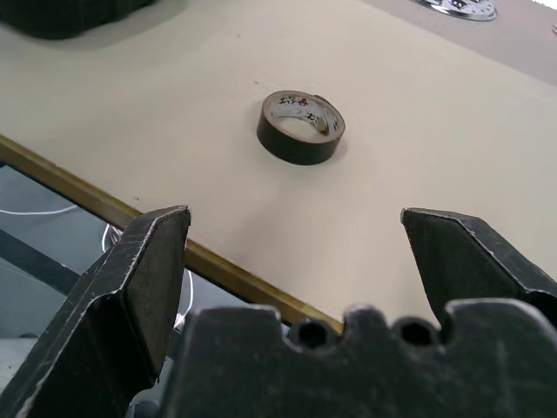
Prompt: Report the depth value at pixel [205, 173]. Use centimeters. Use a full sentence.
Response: Along the camera's viewing axis, pixel [205, 173] is 18.4 centimeters out.

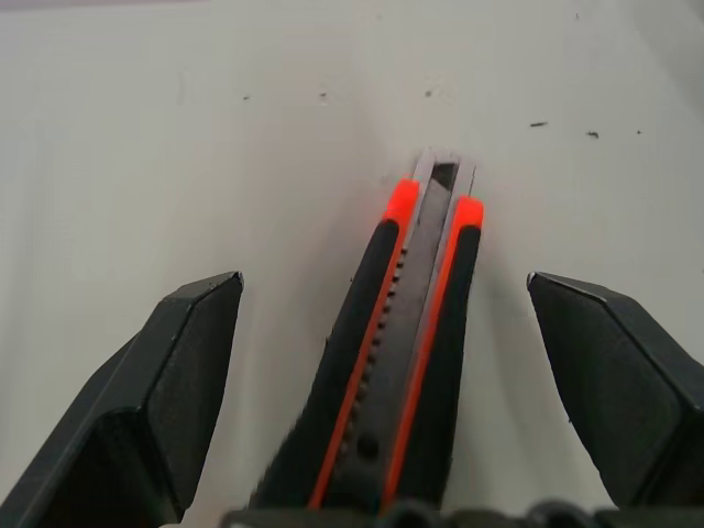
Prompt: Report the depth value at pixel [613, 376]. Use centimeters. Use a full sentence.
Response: Along the camera's viewing axis, pixel [613, 376] is 7.0 centimeters out.

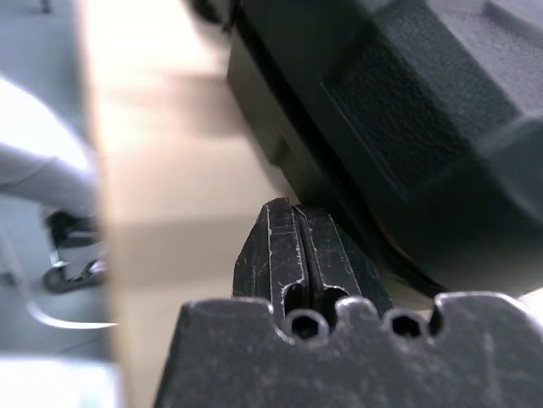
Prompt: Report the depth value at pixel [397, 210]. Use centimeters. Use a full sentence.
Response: Along the camera's viewing axis, pixel [397, 210] is 7.3 centimeters out.

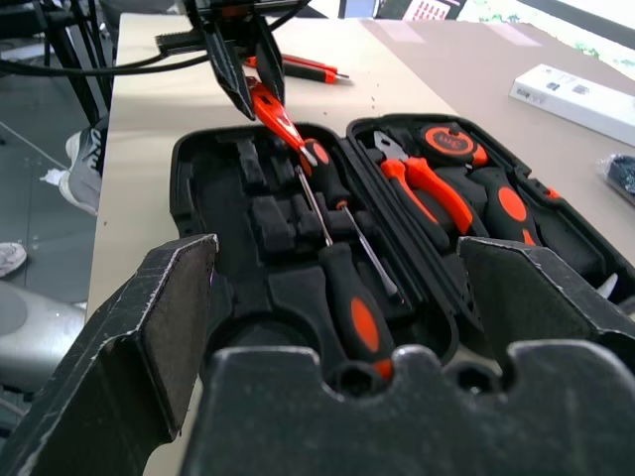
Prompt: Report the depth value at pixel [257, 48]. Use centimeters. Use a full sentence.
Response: Along the camera's viewing axis, pixel [257, 48] is 30.8 centimeters out.

